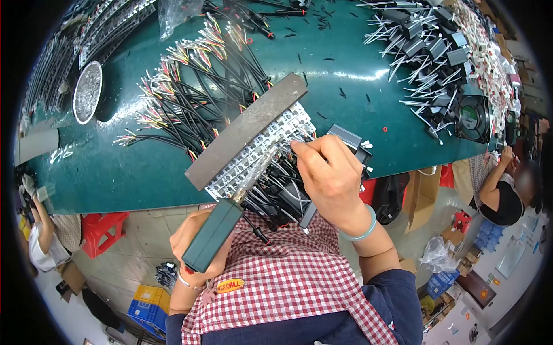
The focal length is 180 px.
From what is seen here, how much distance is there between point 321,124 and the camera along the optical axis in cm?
27.1

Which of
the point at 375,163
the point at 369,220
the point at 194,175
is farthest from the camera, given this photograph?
the point at 375,163

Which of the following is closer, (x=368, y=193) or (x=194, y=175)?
(x=194, y=175)

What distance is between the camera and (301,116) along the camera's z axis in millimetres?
239

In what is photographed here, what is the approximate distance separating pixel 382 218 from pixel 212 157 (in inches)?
26.05

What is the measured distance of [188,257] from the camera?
136mm

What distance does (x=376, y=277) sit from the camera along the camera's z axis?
0.237 metres

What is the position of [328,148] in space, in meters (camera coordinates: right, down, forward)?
(0.052, -0.029, 0.198)

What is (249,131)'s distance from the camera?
8.44 inches

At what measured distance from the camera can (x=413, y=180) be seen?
77.9cm

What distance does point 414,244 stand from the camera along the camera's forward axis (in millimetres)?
1396

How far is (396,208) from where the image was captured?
22.26 inches

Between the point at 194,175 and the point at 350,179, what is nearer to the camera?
the point at 350,179

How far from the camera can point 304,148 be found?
20.8cm

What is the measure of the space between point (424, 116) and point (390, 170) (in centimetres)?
15.9

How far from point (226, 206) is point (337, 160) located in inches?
5.00

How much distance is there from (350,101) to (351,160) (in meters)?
0.131

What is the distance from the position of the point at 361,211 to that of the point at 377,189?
410 millimetres

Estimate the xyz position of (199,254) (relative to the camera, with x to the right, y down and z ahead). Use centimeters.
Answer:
(-7.7, 7.5, 14.1)

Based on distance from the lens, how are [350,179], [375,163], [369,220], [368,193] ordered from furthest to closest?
[368,193] → [375,163] → [369,220] → [350,179]

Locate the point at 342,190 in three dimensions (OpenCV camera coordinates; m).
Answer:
(0.064, 0.018, 0.182)

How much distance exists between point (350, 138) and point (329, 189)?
0.328ft
